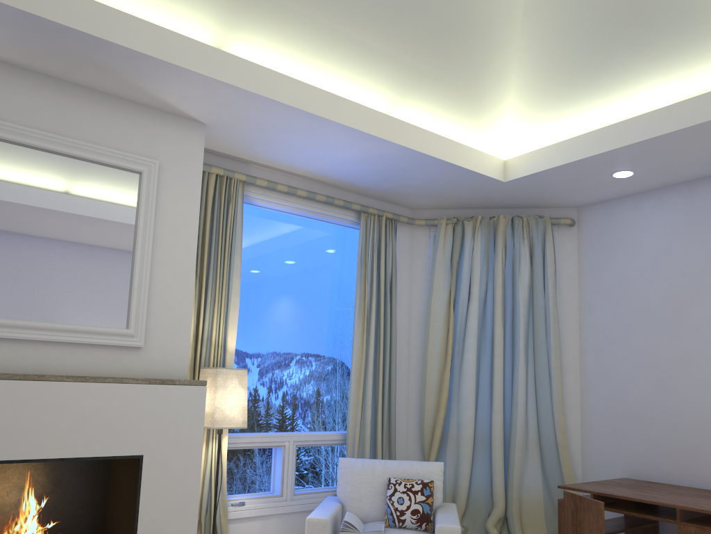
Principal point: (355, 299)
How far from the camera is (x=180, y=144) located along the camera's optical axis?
3.21 meters

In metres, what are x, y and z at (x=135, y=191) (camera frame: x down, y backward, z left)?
(-0.53, -3.03, 1.09)

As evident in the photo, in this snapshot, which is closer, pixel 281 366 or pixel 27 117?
pixel 27 117

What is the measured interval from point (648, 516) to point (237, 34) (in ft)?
10.4

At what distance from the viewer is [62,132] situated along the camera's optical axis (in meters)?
2.86

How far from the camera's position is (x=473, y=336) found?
4.42 m

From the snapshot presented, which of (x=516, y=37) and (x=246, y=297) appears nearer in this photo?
(x=516, y=37)

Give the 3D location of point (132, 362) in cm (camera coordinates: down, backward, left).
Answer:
(30, -296, 107)

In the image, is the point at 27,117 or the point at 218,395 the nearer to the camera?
the point at 27,117

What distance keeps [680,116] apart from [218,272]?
2.65m

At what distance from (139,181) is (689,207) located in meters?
3.32

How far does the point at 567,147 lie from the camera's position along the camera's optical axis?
371cm

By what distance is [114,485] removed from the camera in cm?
311

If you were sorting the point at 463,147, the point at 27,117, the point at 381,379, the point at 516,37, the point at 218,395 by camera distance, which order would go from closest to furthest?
the point at 27,117 → the point at 218,395 → the point at 516,37 → the point at 463,147 → the point at 381,379

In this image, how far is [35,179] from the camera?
9.06 ft

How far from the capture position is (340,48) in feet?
10.4

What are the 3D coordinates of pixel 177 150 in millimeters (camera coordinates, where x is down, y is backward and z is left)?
(-777, -3201, 927)

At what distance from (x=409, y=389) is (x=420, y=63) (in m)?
2.29

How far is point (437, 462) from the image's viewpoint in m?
3.65

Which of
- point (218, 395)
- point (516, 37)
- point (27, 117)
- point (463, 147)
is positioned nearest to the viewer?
point (27, 117)

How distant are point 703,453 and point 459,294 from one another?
184 centimetres

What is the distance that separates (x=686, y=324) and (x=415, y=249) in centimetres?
190

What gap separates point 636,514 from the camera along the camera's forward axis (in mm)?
3204
